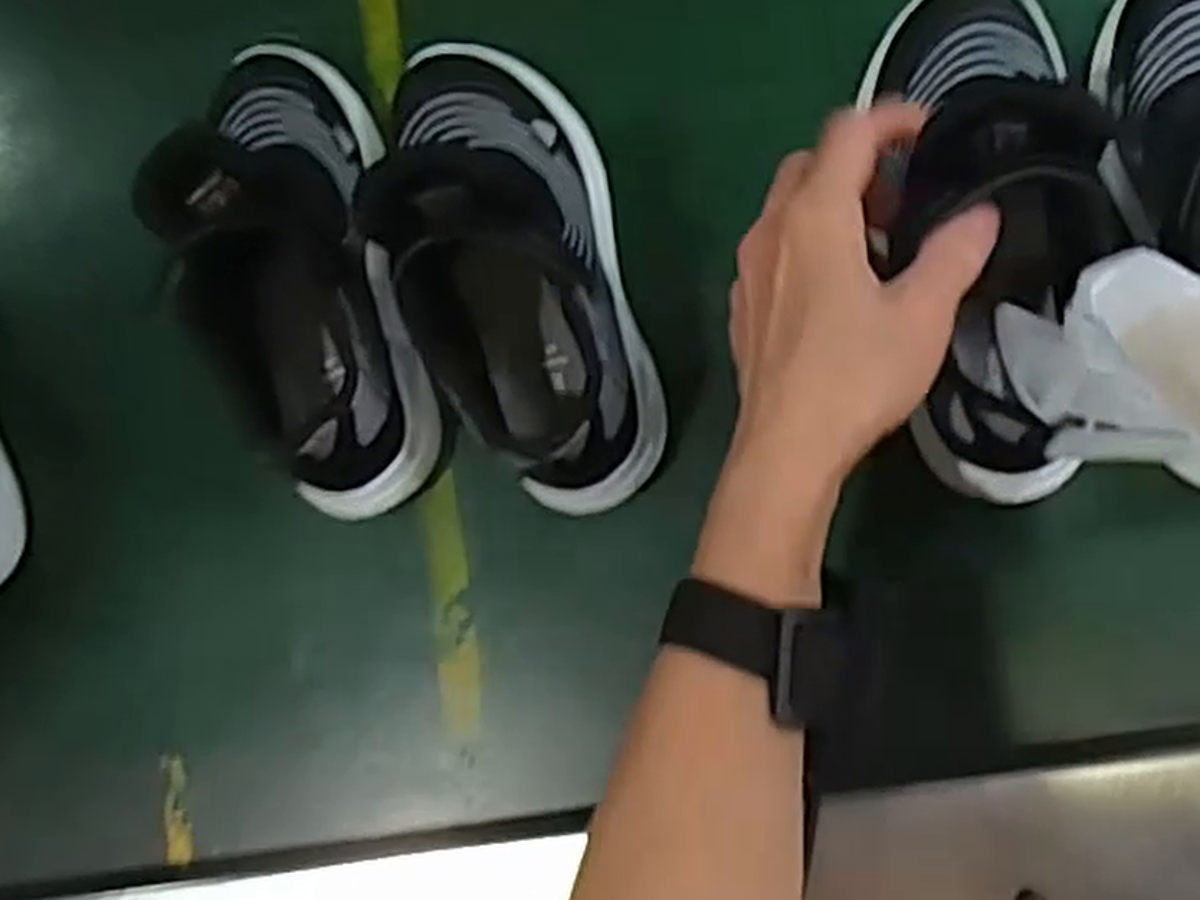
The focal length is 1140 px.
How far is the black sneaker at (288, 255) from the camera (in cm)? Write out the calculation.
Edges: (223, 76), (408, 501)
Real size across the view ≈ 19.0 cm
Apparent size = √((408 − 223)² + (501 − 76)²) = 464 px
Depth = focal length × real size / apparent size = 1140 × 19.0 / 464 = 46.7 cm
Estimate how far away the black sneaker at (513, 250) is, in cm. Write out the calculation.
Edges: (423, 47), (615, 505)
Real size across the view ≈ 19.7 cm
Apparent size = √((615 − 423)² + (505 − 47)²) = 497 px
Depth = focal length × real size / apparent size = 1140 × 19.7 / 497 = 45.2 cm
